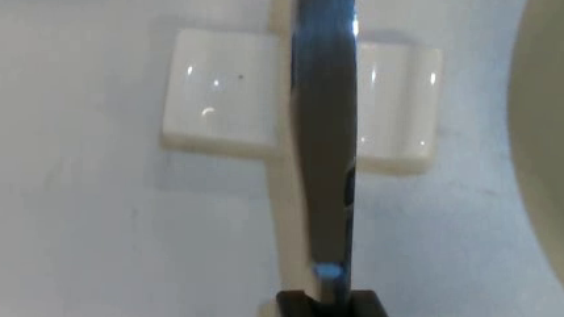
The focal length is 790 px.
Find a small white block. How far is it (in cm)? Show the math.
Location: (221, 105)
Endpoints: (219, 151), (227, 33)
Size in pixels = √((227 - 219)² + (151 - 33)²) = 118 px
True size ≈ 3.2 cm
Distance = focal length × true size / size in pixels = 790 × 3.2 / 118 = 21.4 cm
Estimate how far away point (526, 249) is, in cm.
21.0
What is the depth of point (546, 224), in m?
0.209
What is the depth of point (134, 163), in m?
0.235
